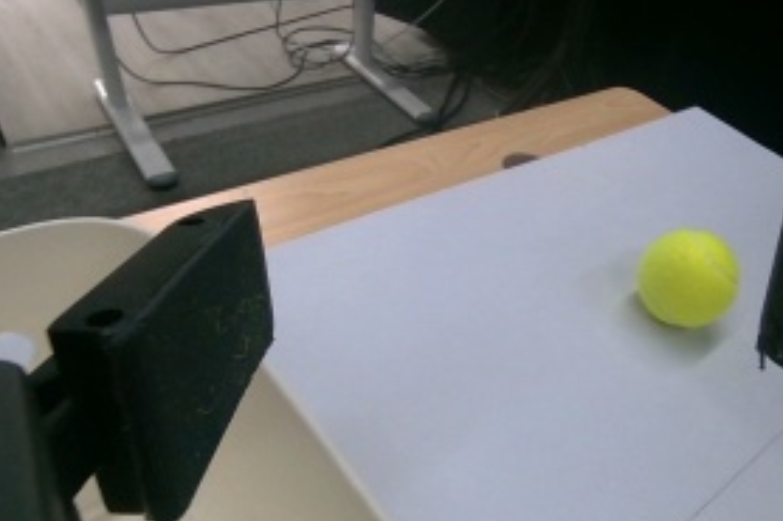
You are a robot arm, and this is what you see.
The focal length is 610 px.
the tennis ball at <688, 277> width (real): 6.6 cm
